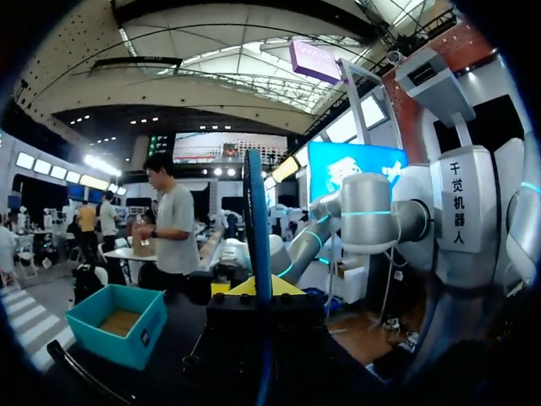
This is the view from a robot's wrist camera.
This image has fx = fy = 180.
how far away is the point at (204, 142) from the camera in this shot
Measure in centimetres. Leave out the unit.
639.7
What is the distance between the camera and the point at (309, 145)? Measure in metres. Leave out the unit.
1.386
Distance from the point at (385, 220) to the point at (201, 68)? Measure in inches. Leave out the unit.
268.4
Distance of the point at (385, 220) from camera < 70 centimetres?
yes
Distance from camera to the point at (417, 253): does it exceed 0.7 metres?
no
